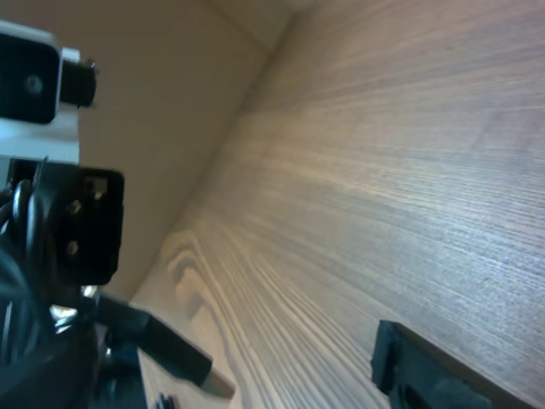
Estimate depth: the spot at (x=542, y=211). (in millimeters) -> 250 millimeters
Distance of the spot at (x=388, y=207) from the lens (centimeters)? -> 35.4 centimeters
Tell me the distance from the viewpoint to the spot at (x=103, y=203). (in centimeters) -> 20.4 centimeters
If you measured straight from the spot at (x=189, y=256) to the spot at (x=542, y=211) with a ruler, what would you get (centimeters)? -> 55.4 centimeters
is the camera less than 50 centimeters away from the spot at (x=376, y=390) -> yes
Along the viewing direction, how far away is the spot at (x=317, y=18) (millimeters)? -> 729 millimeters
